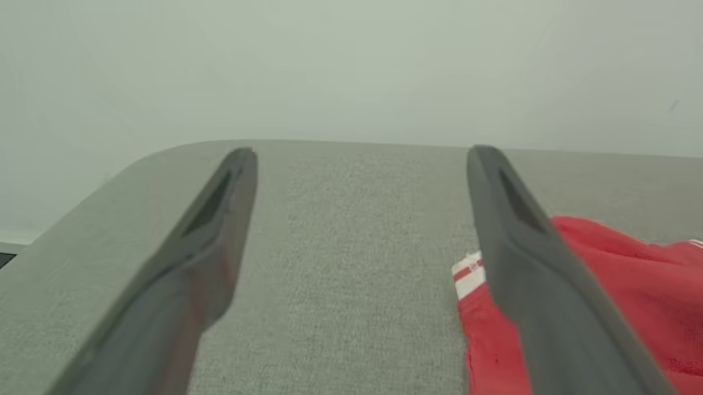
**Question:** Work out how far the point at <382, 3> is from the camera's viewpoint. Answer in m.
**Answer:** It's 0.634 metres away.

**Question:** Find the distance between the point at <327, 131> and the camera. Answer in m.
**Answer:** Somewhere near 0.726 metres.

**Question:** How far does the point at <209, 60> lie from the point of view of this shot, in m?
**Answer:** Roughly 0.705 metres.

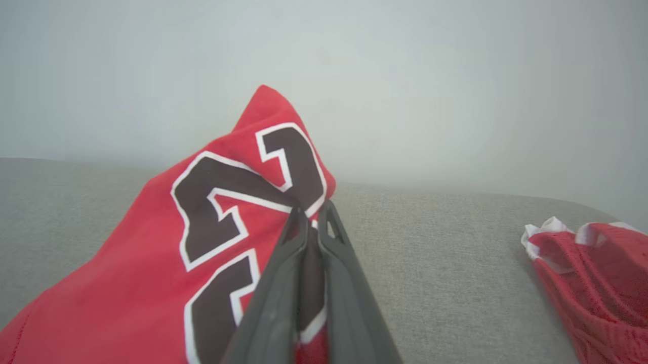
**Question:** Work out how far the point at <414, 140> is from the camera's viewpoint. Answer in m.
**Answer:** It's 0.413 metres away.

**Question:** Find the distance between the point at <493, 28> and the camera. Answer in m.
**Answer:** Somewhere near 0.309 metres.

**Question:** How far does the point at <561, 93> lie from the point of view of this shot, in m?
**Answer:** Roughly 0.340 metres.

